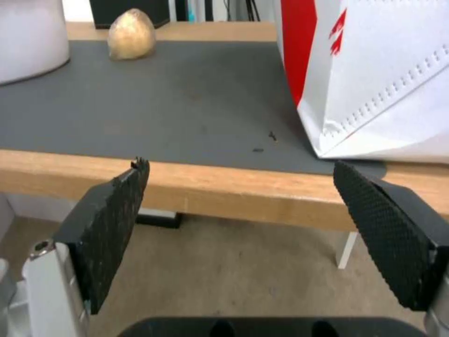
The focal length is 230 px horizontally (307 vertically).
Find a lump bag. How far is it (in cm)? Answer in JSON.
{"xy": [131, 34], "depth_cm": 41.8}
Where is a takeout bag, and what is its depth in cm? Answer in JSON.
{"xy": [374, 79], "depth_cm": 18.2}
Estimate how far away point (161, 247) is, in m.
1.12
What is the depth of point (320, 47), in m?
0.19
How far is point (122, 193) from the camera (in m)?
0.10
